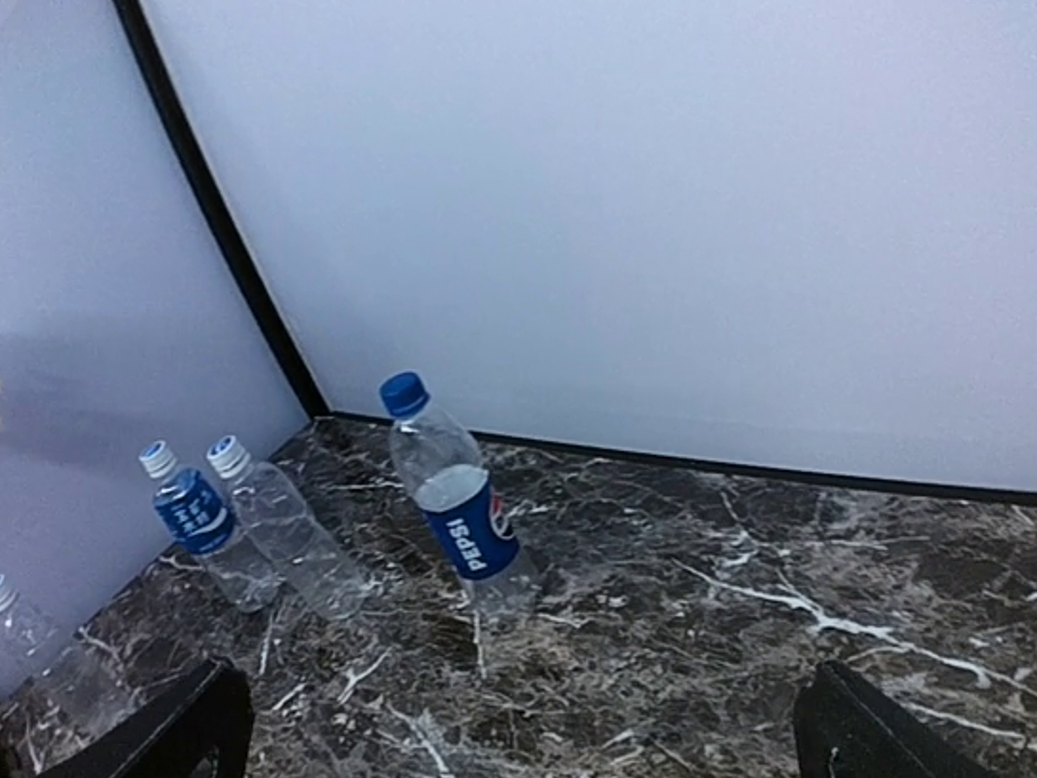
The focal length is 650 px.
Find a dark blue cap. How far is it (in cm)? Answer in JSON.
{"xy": [404, 394], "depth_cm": 43.5}
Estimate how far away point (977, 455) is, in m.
0.467
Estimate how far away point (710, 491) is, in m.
0.589
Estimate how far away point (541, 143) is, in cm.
55.5
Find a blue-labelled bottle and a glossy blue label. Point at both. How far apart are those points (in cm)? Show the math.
Blue-labelled bottle: pixel (434, 451), depth ≈ 44.8 cm
Glossy blue label: pixel (476, 537), depth ≈ 47.9 cm
Gap across the image ≈ 7.3 cm
Depth gap = 47.9 - 44.8 = 3.1 cm
Total distance = √(gap across the image² + depth gap²) = √(7.3² + 3.1²) = 7.9 cm
